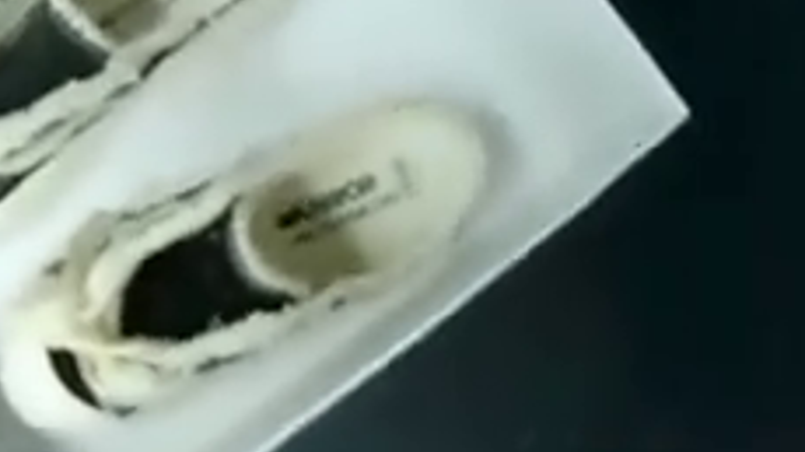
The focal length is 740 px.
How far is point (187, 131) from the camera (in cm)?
38.3
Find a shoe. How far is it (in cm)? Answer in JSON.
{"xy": [176, 289], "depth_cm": 31.7}
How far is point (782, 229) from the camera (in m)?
0.360
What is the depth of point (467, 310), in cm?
37.4
